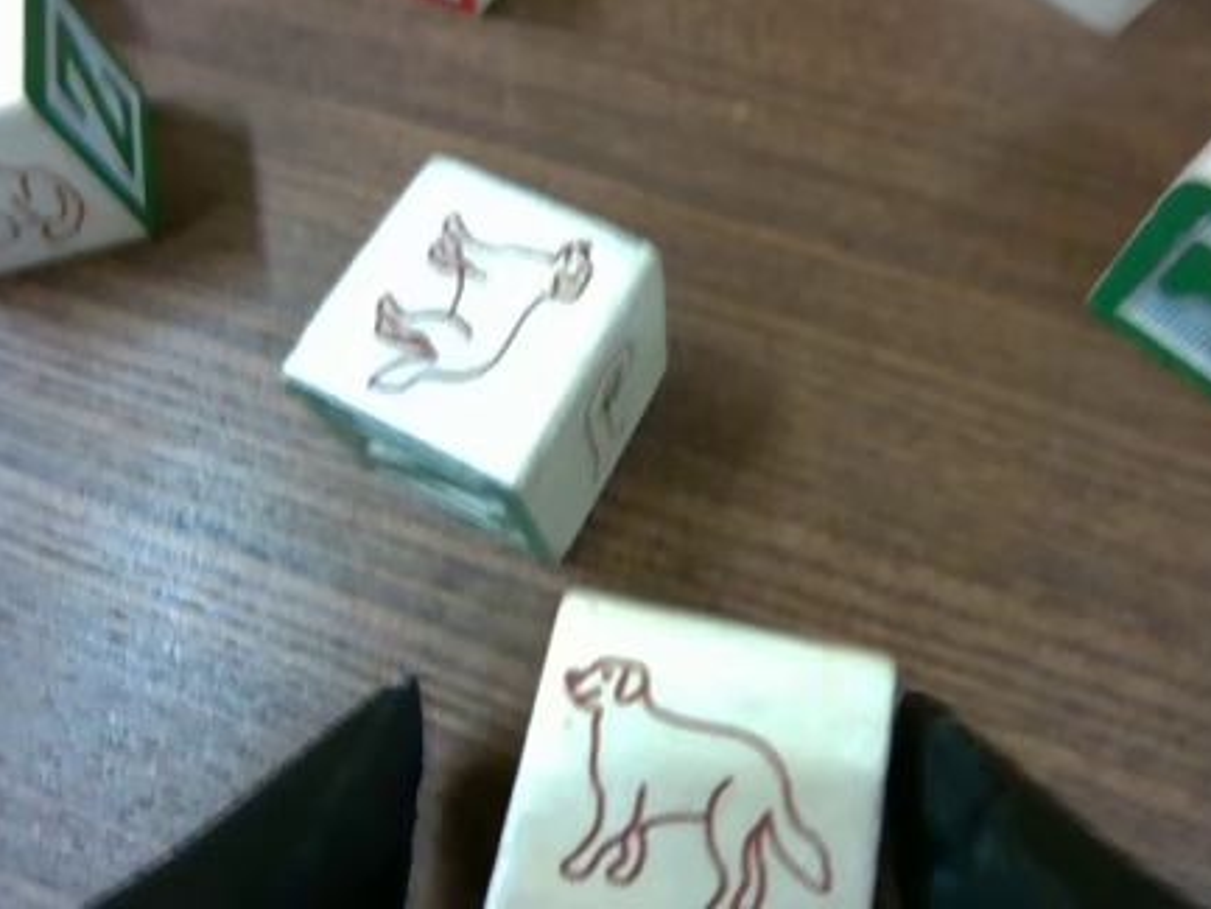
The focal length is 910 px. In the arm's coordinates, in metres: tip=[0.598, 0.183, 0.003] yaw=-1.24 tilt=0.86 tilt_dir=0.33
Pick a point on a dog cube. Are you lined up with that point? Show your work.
Dog cube: at (694, 756)
Spot straight below the gripper: (654, 735)
Error right in the picture ≈ 0.004 m
Error up in the picture ≈ -0.004 m
Picture right, in the arm's axes = (cos(yaw), sin(yaw)) = (cos(-1.24), sin(-1.24)) = (0.325, -0.946)
Picture up, in the arm's axes = (-sin(yaw), cos(yaw)) = (0.946, 0.325)
Move = error right · picture right + error up · picture up = 0.004 · (0.325, -0.946) + (-0.004) · (0.946, 0.325) = (-0.002, -0.005) m
Goal = tip + move = (0.598, 0.183) + (-0.002, -0.005) = (0.596, 0.178) m
Distance to move = √((-0.002)² + (-0.005)²) = 0.005 m
Lined up (within 0.02 m)? 0.005 < 0.02, so yes
